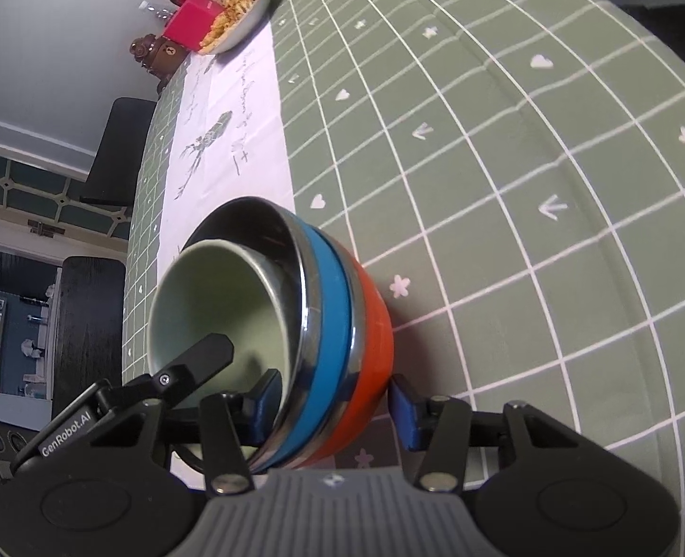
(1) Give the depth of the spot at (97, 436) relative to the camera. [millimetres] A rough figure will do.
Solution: 62
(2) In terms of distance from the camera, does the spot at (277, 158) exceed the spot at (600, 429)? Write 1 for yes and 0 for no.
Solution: 1
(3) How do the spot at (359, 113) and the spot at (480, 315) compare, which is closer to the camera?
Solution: spot at (480, 315)
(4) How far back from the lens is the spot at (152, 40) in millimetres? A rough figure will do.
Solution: 754
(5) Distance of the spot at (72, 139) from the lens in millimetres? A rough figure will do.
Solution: 1025
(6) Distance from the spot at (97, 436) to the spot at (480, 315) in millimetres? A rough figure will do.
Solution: 171
